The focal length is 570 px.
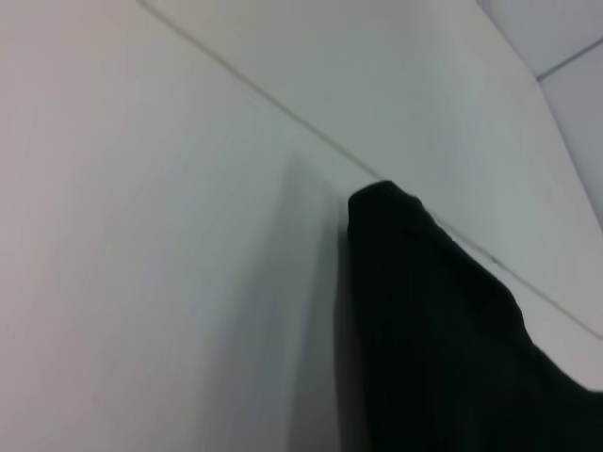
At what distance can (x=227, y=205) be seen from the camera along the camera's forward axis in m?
0.242

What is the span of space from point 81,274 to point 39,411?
43 mm

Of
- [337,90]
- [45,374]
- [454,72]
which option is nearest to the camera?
[45,374]

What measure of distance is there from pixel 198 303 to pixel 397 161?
0.233 metres

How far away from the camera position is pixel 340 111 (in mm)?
367

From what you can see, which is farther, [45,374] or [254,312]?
[254,312]

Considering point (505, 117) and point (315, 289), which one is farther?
point (505, 117)

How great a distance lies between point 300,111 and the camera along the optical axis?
32.7 cm

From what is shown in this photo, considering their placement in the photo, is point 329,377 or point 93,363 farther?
point 329,377

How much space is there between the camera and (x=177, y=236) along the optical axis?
0.212 metres

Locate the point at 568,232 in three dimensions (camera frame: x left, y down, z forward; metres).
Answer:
(-0.322, 0.003, 0.684)

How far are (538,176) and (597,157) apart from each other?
26.0 centimetres

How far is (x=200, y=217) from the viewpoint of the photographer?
0.743 ft

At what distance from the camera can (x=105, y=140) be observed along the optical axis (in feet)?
0.680

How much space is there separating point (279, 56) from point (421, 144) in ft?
0.528

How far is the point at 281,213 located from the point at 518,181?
43.0cm

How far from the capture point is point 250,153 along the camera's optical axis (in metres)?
0.271

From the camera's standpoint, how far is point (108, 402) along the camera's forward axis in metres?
0.164

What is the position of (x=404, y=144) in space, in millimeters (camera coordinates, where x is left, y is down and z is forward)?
(-81, -63, 425)

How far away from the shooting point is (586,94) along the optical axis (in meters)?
0.926

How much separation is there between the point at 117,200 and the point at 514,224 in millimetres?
432

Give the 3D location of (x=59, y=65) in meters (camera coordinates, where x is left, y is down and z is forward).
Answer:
(0.084, -0.059, 0.207)

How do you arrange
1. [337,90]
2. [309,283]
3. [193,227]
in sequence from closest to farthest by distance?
[193,227], [309,283], [337,90]
